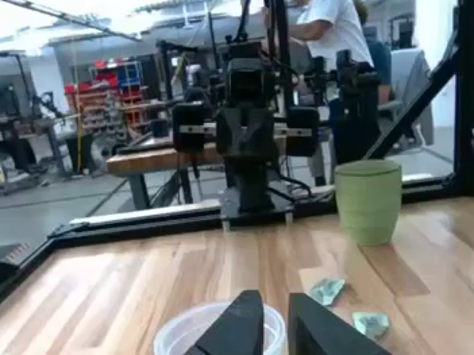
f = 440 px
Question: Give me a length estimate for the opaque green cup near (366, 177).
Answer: 11.6 centimetres.

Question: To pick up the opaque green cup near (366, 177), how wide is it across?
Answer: 8.2 centimetres.

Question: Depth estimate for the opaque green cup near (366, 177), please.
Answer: 56.5 centimetres.

